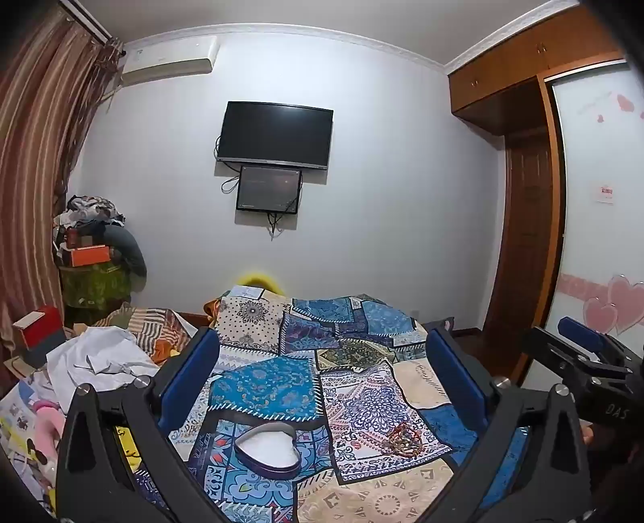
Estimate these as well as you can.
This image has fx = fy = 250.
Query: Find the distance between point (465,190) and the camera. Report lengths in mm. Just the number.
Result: 1831
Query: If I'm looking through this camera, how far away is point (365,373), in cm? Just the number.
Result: 52.2
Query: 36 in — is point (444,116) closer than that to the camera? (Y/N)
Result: N
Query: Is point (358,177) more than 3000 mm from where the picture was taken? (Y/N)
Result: N
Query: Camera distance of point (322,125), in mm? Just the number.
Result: 1483
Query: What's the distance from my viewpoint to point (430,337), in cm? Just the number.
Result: 10.5
